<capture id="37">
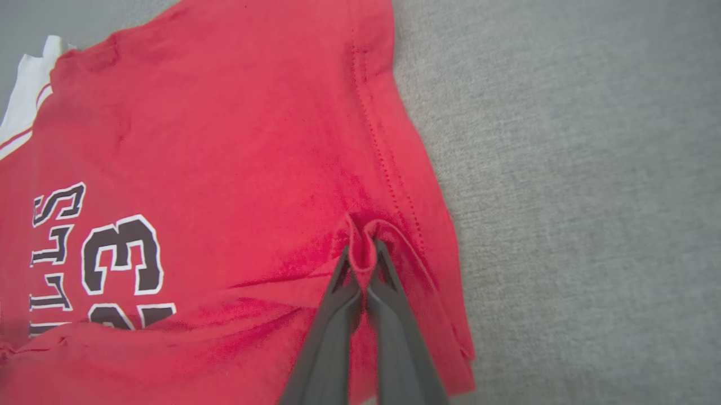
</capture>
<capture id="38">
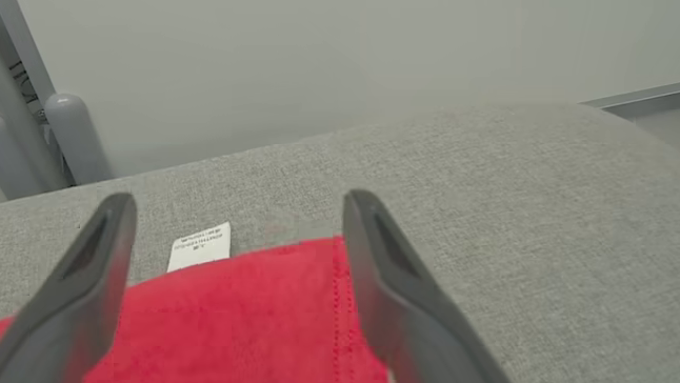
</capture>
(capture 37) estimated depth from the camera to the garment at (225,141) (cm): 14.2
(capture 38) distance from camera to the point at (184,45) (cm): 45.0
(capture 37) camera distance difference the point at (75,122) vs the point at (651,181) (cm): 9.0
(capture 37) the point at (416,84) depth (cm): 11.4
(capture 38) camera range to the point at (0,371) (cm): 6.2
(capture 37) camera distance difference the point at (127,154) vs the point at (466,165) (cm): 5.6
